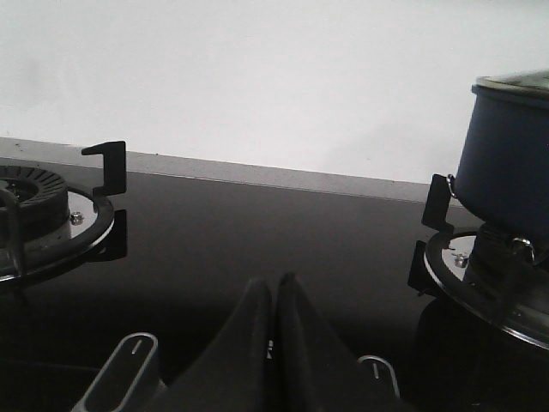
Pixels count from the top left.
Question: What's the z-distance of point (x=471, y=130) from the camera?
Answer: Approximately 12.0 in

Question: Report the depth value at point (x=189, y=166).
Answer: Approximately 21.6 in

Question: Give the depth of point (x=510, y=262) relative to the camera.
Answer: Approximately 10.8 in

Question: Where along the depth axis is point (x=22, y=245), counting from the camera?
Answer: Approximately 11.7 in

